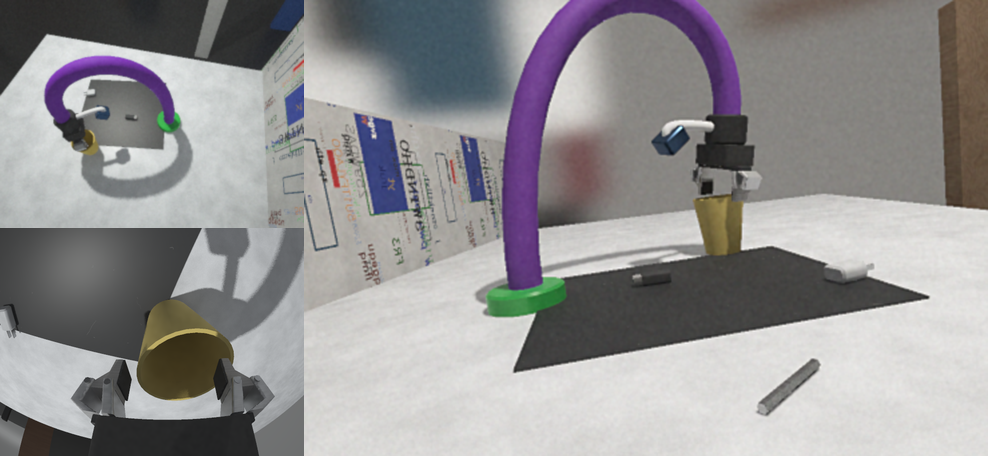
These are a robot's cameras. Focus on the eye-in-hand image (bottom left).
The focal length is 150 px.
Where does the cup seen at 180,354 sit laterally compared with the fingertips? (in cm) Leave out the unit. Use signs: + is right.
+1.0
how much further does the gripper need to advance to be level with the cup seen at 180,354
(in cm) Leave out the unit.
5.1
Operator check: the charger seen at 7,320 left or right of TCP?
left
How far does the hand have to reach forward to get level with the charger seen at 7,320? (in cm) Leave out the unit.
3.7
